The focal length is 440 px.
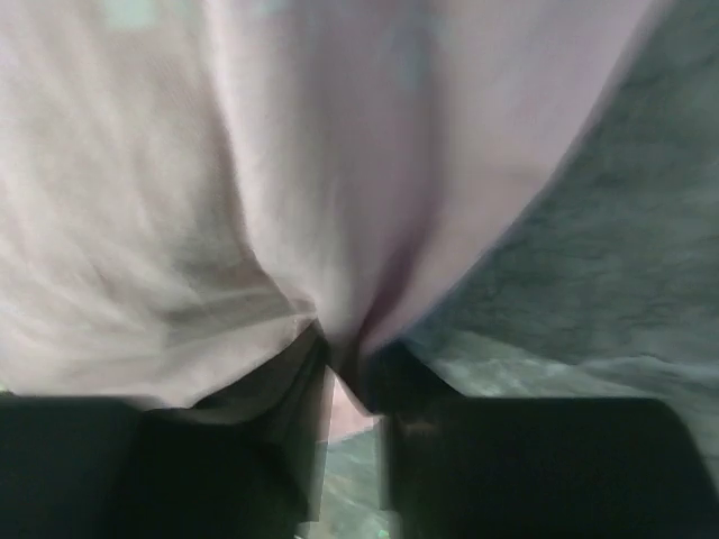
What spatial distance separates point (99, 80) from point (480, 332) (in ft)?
0.505

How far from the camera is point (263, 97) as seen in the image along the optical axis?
0.127m

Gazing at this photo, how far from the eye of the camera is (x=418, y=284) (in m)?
0.140

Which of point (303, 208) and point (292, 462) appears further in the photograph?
point (303, 208)

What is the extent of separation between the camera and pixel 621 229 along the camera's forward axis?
0.100 m

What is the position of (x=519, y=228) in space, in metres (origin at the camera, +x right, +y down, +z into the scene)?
(0.040, -0.010, 0.116)

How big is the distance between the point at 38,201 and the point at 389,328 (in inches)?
6.24

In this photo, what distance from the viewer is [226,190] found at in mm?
153

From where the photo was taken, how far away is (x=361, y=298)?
0.466ft

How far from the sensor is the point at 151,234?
172 millimetres

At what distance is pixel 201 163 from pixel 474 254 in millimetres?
96

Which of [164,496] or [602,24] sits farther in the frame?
[602,24]

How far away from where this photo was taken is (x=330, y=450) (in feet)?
0.849

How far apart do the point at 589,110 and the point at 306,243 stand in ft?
0.292

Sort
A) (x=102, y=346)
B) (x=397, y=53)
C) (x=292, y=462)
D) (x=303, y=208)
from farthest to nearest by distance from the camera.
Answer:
(x=102, y=346) > (x=303, y=208) > (x=397, y=53) > (x=292, y=462)

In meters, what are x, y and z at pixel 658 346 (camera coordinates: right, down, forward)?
(0.074, 0.020, 0.111)

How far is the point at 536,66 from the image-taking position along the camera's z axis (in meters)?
0.093
